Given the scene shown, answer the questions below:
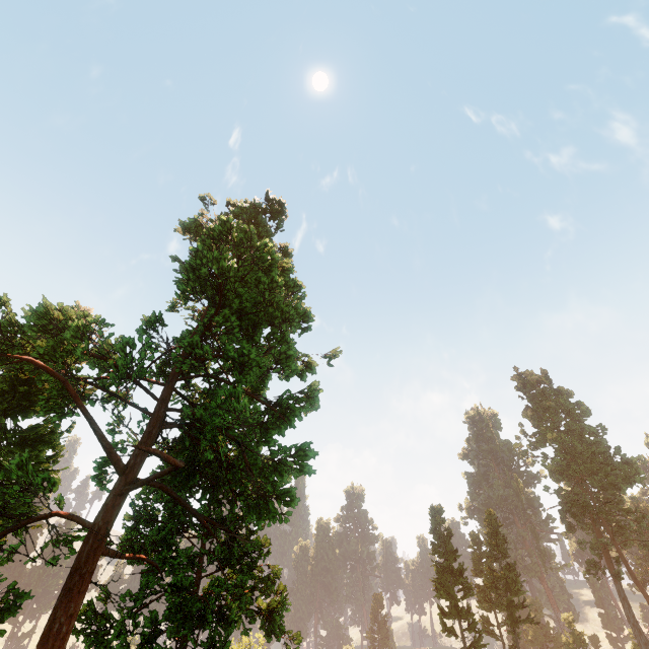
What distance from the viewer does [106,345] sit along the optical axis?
1535 cm

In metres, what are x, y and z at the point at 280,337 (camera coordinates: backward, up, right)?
(-18.41, -0.72, -2.50)

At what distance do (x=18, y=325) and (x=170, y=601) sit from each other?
14518 millimetres

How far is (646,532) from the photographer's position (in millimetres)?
55500

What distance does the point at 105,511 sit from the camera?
11766 millimetres

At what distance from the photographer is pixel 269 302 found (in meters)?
19.2

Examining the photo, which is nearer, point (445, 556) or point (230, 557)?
point (230, 557)

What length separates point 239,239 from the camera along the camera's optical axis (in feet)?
60.4

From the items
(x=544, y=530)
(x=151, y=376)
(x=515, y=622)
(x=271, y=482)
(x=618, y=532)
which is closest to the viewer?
(x=271, y=482)

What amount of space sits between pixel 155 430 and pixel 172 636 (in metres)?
8.56

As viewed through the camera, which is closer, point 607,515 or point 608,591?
point 607,515

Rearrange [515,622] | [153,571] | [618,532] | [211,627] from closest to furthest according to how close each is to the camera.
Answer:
[211,627], [153,571], [515,622], [618,532]

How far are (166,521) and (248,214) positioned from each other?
21469mm

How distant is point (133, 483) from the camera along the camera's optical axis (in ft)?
42.3

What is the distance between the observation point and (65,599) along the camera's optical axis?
9930 millimetres

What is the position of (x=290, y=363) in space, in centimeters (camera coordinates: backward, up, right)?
(-1513, -182, -158)

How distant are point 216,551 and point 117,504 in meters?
8.62

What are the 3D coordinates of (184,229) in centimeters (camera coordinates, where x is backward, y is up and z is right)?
(-2039, 596, -883)

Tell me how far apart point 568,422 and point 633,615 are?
24.2 meters

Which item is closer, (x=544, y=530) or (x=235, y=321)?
(x=235, y=321)

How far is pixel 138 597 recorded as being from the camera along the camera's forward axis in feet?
57.5

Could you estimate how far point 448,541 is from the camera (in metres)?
39.2

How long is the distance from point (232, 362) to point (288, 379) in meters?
3.03
